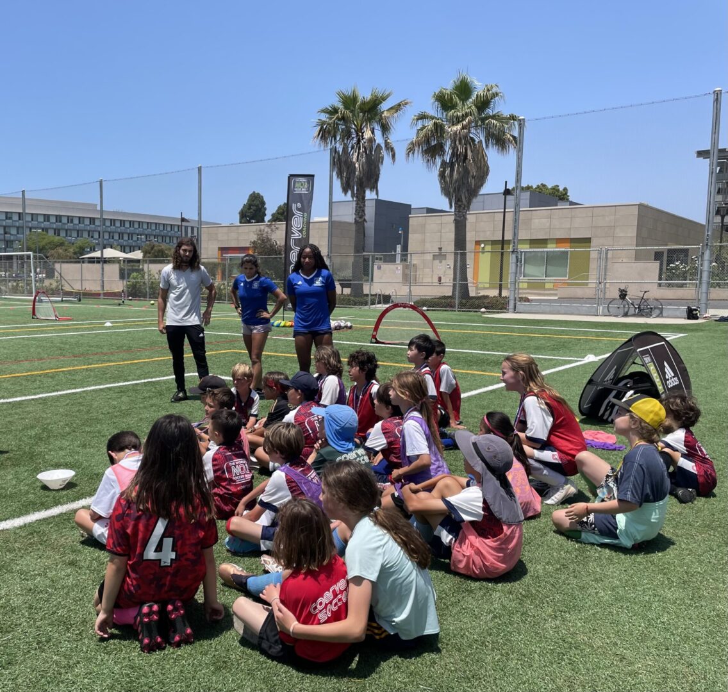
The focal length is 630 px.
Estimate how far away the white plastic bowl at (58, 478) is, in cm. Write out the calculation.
Edges: (36, 477), (75, 474)
Real span ≈ 29.0 cm
Span in pixels = √((75 − 36)² + (477 − 474)²) = 39 px
Distance = focal length × real span / span in pixels = 630 × 29.0 / 39 = 468.5 cm
